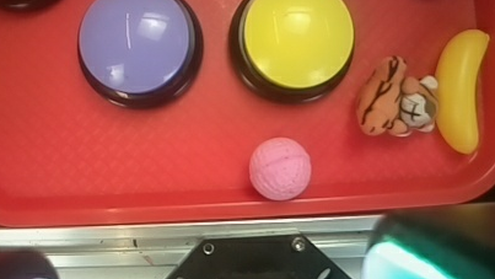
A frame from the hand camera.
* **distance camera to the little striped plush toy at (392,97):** 26 cm.
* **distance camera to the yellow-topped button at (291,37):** 26 cm.
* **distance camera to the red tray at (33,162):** 28 cm.
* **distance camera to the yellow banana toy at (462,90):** 27 cm.
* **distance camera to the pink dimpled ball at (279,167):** 26 cm.
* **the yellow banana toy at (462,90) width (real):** 3 cm.
